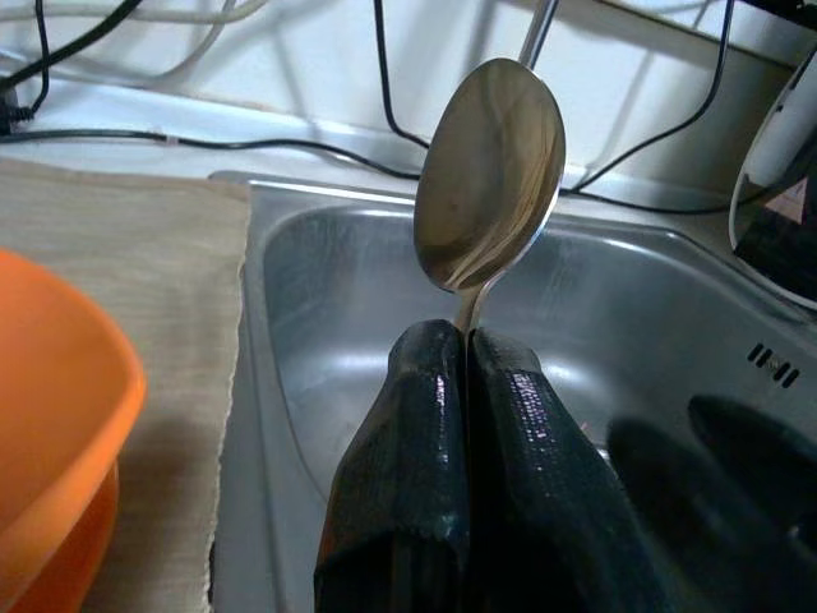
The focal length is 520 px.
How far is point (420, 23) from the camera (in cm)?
47.3
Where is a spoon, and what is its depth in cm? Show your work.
Position in the image: (494, 160)
Edge pixels: (436, 283), (538, 79)
Size in pixels = sqrt((538 - 436)^2 + (283 - 79)^2) = 228 px
Actual size ≈ 5.3 cm
Distance from the camera = focal length * actual size / size in pixels = 520 * 5.3 / 228 = 12.1 cm
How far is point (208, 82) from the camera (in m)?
0.448
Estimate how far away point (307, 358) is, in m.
0.475
